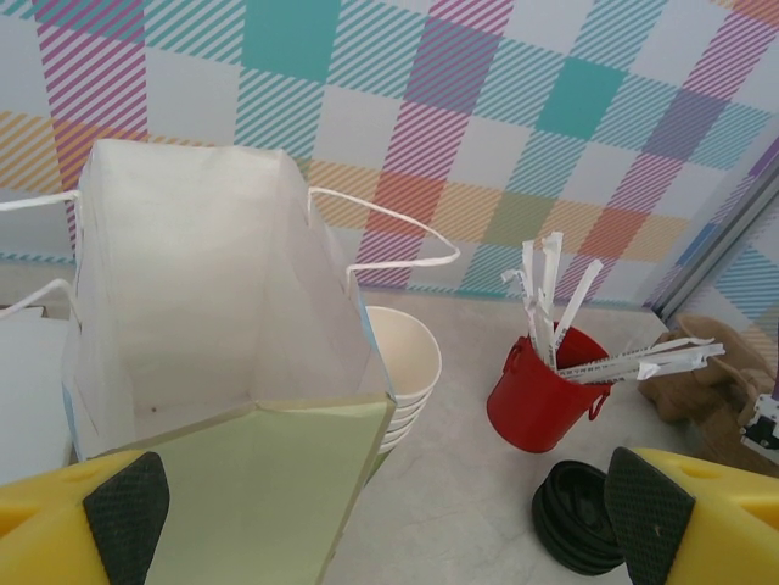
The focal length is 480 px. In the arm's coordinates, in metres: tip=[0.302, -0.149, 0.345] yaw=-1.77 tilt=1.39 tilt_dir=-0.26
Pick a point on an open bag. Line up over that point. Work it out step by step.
Open bag: pixel (208, 280)
Where the gripper would land: below the picture
Error right in the picture ≈ -0.091 m
Error up in the picture ≈ 0.248 m
Picture right, in the arm's axes = (cos(yaw), sin(yaw)) = (cos(-1.77), sin(-1.77)) = (-0.198, -0.980)
Picture up, in the arm's axes = (-sin(yaw), cos(yaw)) = (0.980, -0.198)
Move = error right * picture right + error up * picture up = -0.091 * (-0.198, -0.980) + 0.248 * (0.980, -0.198) = (0.261, 0.040) m
New position = tip + move = (0.302, -0.149) + (0.261, 0.040) = (0.563, -0.109) m
Distance to move = sqrt(0.261^2 + 0.040^2) = 0.264 m
Lined up before moving (within 0.02 m)? 0.264 >= 0.02, so no
